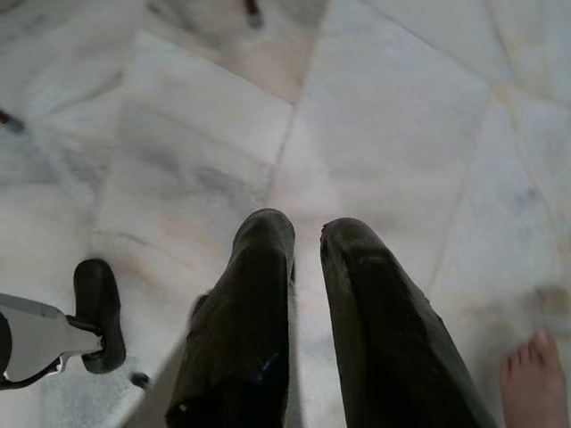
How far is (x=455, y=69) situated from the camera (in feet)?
2.165

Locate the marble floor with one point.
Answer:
(428,133)

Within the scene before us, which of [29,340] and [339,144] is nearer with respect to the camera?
[29,340]

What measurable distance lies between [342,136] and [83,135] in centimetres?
47.2

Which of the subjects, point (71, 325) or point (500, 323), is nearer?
point (71, 325)

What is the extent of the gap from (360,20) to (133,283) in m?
0.636

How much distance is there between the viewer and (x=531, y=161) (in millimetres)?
657

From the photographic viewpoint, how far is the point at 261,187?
0.655m

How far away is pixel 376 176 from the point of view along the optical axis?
2.148ft

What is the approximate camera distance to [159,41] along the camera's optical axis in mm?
660

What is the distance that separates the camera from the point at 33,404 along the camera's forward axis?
2.146 feet

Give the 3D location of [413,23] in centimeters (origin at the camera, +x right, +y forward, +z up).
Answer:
(24.0, 66.1, 34.5)

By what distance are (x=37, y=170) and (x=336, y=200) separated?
0.548m

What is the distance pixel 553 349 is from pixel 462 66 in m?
0.506

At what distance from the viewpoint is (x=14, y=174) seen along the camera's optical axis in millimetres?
658

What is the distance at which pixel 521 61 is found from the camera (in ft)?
2.166

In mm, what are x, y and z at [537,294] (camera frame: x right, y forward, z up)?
(460, 649, -153)

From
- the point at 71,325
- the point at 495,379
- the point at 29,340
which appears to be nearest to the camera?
the point at 29,340
